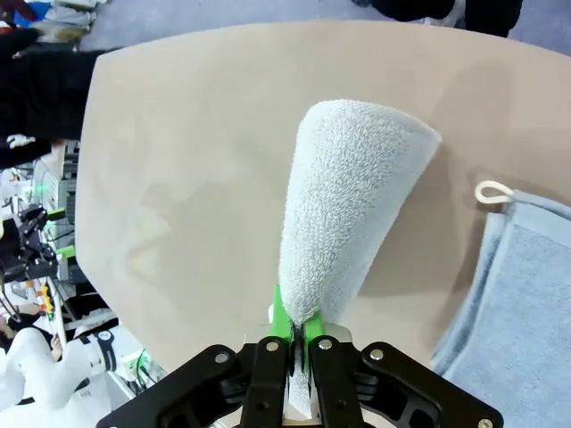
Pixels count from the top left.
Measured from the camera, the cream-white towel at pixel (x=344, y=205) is 13 cm away.
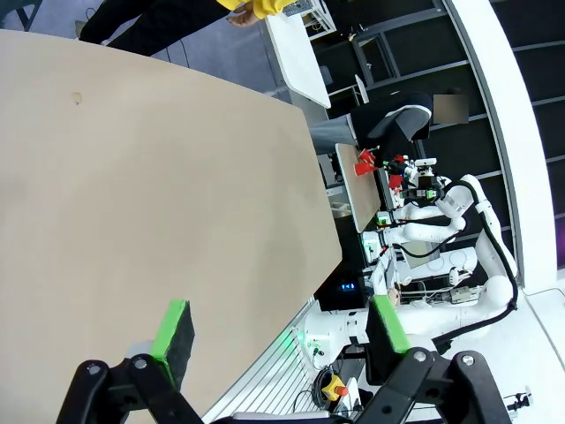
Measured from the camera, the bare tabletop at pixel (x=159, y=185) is 47 cm away.
